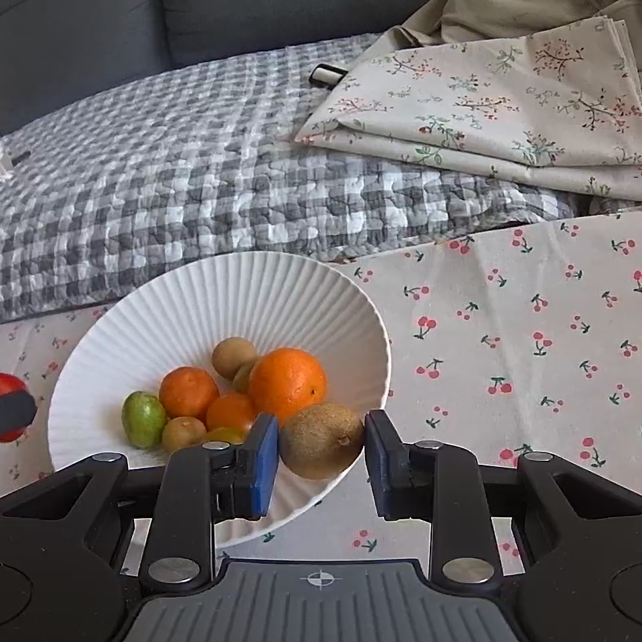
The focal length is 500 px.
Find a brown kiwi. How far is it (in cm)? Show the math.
Location: (322, 440)
Edge pixels: (321, 403), (321, 480)
Size in the image = 480 − 403 = 77 px
Physical size ≈ 2.1 cm
Distance from the camera = focal length × physical size / size in the image = 500 × 2.1 / 77 = 13.6 cm
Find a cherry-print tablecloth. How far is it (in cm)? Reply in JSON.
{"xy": [591, 363], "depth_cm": 27.3}
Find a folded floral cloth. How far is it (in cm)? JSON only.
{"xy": [490, 114], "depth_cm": 41.1}
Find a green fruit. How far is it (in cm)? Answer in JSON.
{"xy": [143, 420], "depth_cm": 27.4}
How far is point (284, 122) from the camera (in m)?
0.488
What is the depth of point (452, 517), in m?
0.070
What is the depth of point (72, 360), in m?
0.316
